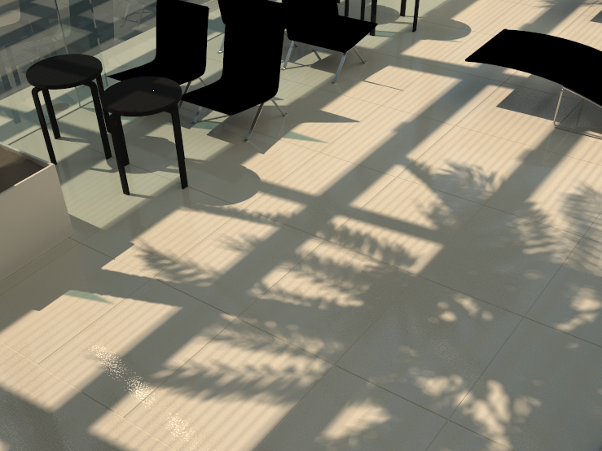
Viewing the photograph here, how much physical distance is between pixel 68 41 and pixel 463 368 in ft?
17.0

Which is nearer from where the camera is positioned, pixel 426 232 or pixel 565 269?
pixel 565 269

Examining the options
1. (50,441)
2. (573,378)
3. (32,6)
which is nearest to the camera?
(50,441)

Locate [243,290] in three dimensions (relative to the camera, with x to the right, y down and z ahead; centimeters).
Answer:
(-42, 47, 525)

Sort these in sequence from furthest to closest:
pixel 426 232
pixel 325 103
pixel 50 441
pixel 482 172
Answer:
pixel 325 103 → pixel 482 172 → pixel 426 232 → pixel 50 441

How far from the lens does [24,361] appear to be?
4646mm

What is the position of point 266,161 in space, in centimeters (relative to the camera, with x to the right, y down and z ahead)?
(-32, -58, 679)

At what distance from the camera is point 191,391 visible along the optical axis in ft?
14.5

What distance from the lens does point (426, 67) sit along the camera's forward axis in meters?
8.43

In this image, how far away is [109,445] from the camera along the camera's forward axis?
4042 millimetres

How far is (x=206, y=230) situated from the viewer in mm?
5887

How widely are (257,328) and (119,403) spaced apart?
3.60 feet

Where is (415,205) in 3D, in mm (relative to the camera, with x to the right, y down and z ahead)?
(957, -153, 6143)

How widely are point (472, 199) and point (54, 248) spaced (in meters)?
3.48

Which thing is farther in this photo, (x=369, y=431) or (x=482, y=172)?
(x=482, y=172)

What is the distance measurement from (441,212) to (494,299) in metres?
1.13

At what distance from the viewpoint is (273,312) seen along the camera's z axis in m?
5.04

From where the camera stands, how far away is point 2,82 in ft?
22.7

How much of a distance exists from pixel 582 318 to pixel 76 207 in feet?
13.7

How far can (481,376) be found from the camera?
14.8 ft

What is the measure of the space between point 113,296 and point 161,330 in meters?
0.56

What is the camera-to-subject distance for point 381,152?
689 centimetres

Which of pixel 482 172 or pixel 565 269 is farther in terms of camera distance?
pixel 482 172
